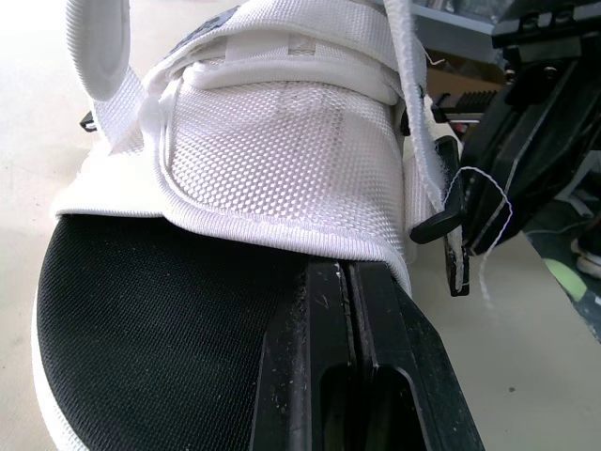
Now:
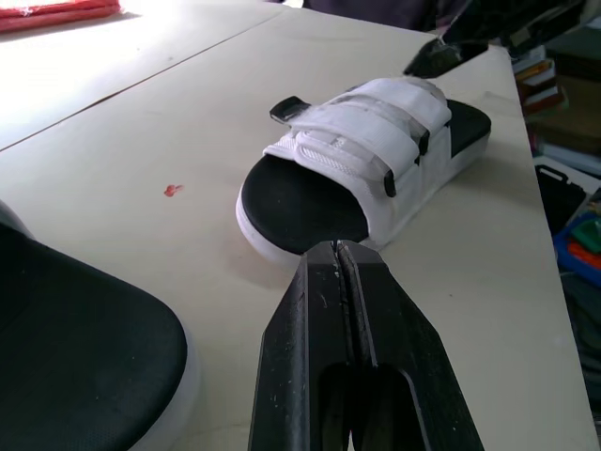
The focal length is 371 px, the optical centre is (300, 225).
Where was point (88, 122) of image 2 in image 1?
out of view
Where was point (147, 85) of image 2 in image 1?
out of view
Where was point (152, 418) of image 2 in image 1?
out of view
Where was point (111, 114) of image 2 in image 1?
out of view
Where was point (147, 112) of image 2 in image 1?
out of view
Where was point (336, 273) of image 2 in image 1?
on the gripper
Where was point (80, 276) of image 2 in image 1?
out of view
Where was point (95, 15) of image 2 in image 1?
out of view
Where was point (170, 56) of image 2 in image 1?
out of view
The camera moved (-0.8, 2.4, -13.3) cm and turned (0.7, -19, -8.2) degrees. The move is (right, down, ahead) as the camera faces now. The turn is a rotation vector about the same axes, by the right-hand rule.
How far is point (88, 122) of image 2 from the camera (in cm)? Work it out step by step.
In image 1: out of view, so can't triangulate
Depth ≈ 32.3 cm
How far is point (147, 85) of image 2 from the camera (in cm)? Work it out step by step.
In image 1: out of view, so can't triangulate
Depth ≈ 38.5 cm
